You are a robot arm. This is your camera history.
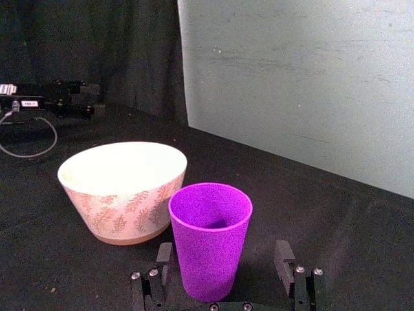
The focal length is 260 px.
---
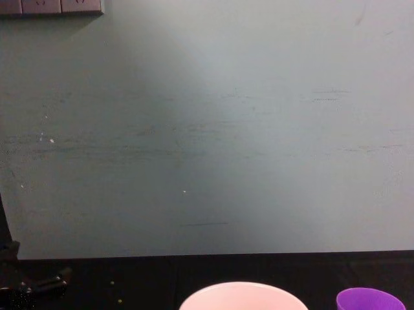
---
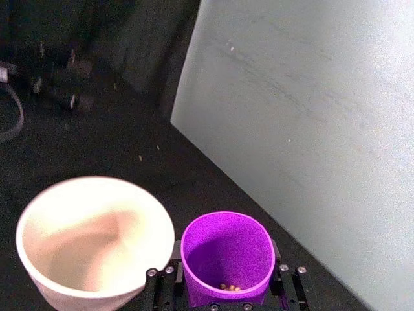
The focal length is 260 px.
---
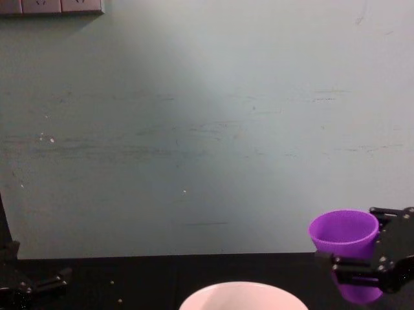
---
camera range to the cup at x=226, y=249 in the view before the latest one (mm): 165
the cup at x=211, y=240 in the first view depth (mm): 173
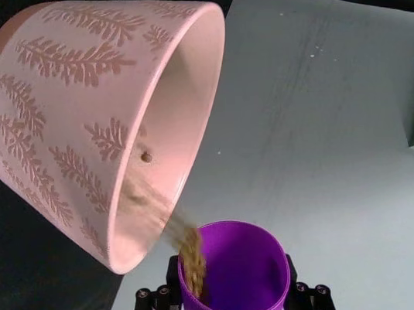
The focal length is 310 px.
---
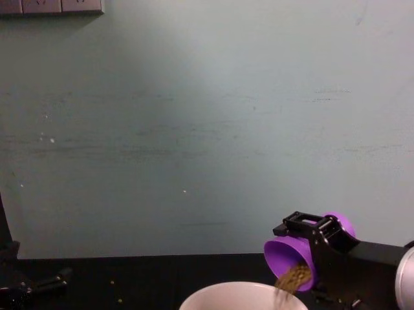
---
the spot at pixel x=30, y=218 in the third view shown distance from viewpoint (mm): 216
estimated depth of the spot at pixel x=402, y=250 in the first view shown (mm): 273
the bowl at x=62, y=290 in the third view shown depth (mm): 177
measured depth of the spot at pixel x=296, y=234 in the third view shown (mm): 764
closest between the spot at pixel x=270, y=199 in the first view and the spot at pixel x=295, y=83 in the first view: spot at pixel x=270, y=199 in the first view
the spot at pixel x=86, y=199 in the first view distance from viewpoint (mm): 224
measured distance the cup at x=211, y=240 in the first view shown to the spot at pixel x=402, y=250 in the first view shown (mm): 236
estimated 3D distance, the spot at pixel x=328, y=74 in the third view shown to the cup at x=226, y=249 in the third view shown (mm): 620
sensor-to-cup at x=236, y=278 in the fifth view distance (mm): 165
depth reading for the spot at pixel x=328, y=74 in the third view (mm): 641
